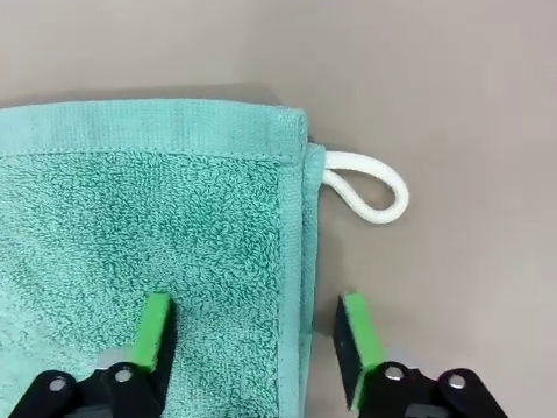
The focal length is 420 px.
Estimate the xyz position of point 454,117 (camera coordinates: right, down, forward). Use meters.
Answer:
(0.059, -0.030, 0.130)

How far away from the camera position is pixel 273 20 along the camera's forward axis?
12.1 centimetres

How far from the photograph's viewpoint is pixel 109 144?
12.9cm

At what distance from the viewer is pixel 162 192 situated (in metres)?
0.131

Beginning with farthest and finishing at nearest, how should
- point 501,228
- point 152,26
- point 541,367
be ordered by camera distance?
point 541,367
point 501,228
point 152,26

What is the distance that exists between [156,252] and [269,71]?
69mm

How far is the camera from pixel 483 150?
0.439ft

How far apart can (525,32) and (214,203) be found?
12.3 centimetres

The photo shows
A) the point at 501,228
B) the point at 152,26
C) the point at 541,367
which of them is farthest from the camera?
the point at 541,367

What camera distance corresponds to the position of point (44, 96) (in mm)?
127

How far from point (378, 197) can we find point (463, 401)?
0.073 m

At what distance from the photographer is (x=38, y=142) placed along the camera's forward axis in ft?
0.425

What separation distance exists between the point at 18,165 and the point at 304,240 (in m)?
0.106

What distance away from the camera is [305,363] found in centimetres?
15.4

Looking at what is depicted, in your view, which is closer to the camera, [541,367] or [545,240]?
[545,240]

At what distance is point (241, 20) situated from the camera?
0.121m

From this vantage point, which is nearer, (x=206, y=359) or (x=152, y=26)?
(x=152, y=26)

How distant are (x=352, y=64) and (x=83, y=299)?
0.125 m

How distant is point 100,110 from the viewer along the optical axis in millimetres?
126

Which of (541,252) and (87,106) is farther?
(541,252)

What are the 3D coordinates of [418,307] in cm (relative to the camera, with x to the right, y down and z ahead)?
(5.4, 3.8, 15.3)

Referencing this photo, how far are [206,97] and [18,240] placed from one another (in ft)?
0.294

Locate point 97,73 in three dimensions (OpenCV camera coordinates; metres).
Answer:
(-0.060, -0.045, 0.125)
